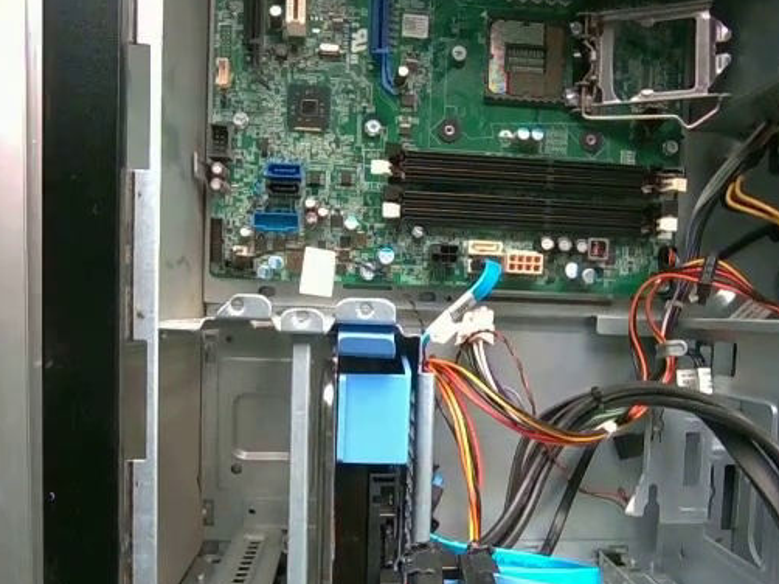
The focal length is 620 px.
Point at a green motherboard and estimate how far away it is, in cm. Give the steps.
Pixel: (396, 129)
Edge pixels: (210, 124), (680, 135)
Apparent size = √((680 − 210)² + (135 − 124)²) = 470 px
Physical size ≈ 24.2 cm
Depth = focal length × physical size ÷ apparent size = 620 × 24.2 ÷ 470 = 31.9 cm
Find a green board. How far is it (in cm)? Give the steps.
Pixel: (438, 17)
Edge pixels: (219, 129), (677, 129)
Apparent size = 677 − 219 = 458 px
Physical size ≈ 23.6 cm
Depth = focal length × physical size ÷ apparent size = 620 × 23.6 ÷ 458 = 31.9 cm
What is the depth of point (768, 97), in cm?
28.2
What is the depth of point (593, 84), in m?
0.313
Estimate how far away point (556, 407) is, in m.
0.295
